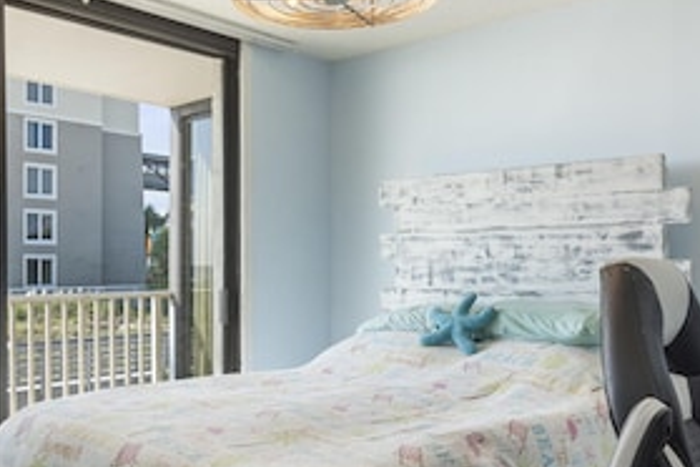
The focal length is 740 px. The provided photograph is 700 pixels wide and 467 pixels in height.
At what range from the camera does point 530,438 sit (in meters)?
2.06

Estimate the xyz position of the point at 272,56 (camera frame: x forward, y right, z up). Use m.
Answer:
(4.34, -0.44, 1.00)

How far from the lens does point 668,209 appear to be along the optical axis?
10.1 ft

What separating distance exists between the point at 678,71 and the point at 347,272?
83.5 inches

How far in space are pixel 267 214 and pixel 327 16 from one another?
2.11m

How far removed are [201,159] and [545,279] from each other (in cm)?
208

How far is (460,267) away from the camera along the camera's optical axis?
3757mm

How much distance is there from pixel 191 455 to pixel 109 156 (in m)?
2.91

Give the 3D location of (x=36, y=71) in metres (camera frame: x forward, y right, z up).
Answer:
(4.08, -1.67, 0.85)

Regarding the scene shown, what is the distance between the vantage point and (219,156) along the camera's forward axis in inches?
166

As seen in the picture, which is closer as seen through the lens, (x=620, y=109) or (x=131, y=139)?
(x=620, y=109)

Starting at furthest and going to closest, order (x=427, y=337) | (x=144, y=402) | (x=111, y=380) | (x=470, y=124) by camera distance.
(x=111, y=380) > (x=470, y=124) > (x=427, y=337) > (x=144, y=402)

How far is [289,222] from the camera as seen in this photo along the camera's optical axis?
4341mm

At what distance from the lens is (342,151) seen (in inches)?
180

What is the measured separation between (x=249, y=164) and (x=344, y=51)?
2.99ft

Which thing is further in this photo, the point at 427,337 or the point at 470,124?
the point at 470,124

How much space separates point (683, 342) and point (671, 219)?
165 centimetres

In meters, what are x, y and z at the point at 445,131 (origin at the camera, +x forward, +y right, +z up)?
(4.07, 0.52, 0.54)

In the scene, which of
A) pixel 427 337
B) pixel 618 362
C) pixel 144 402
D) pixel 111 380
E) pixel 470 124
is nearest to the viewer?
pixel 618 362

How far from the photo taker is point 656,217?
3.11 metres

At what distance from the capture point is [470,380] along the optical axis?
275cm

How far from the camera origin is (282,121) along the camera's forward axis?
4350 mm

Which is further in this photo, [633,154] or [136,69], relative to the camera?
[136,69]
